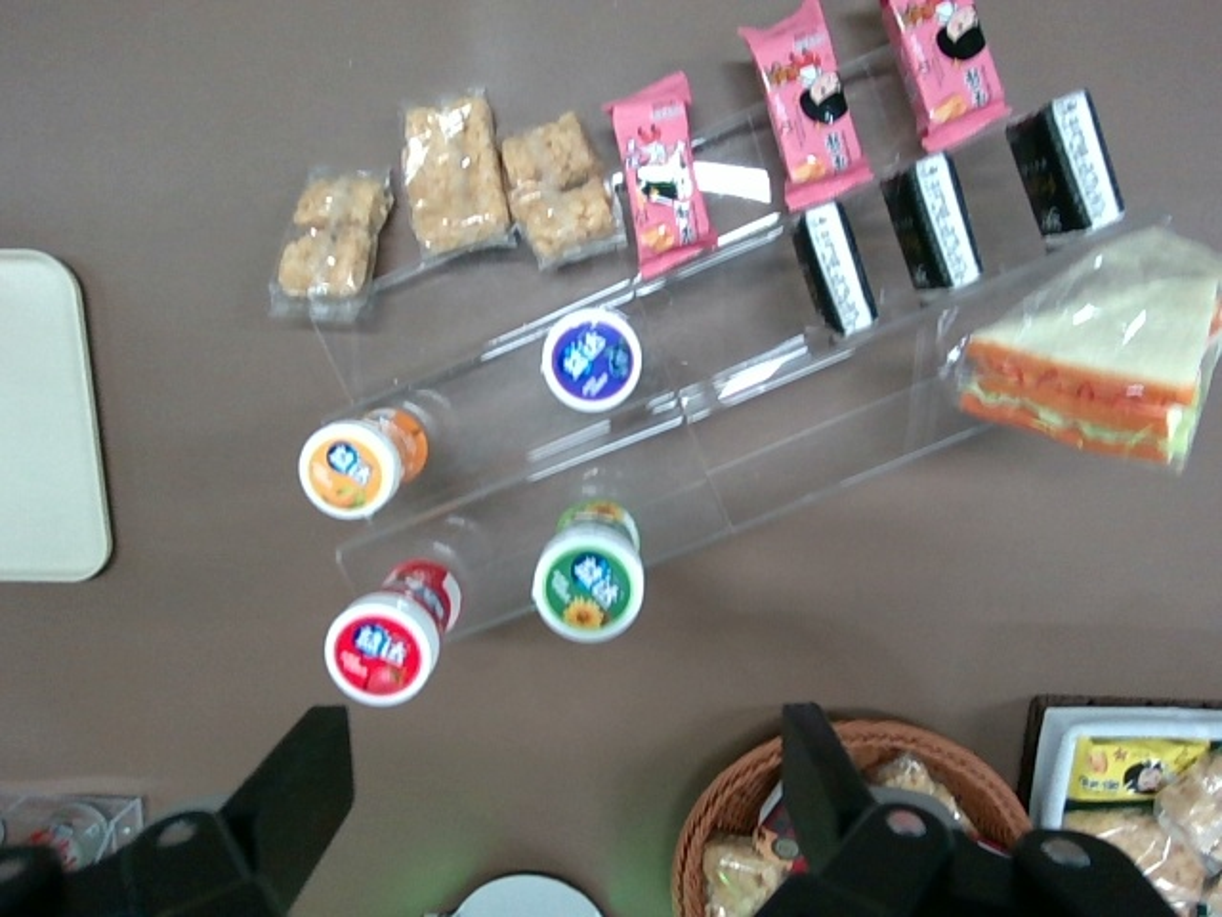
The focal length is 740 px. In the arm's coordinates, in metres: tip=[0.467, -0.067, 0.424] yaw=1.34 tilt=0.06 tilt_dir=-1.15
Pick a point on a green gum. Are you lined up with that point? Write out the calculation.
Green gum: pixel (589, 579)
Spot straight below the gripper: (636, 436)
Gap right in the image: about -0.017 m
Gap up in the image: about -0.040 m
Image right, in the arm's axes = (cos(yaw), sin(yaw)) = (cos(1.34), sin(1.34)) = (0.229, 0.973)
Image up, in the arm's axes = (-sin(yaw), cos(yaw)) = (-0.973, 0.229)
Move = gap right * image right + gap up * image up = -0.017 * (0.229, 0.973) + (-0.040) * (-0.973, 0.229) = (0.035, -0.026) m
New position = tip + move = (0.467, -0.067) + (0.035, -0.026) = (0.502, -0.093) m
Distance to move = sqrt(0.035^2 + (-0.026)^2) = 0.044 m
Lined up (within 0.02 m)? 0.044 >= 0.02, so no
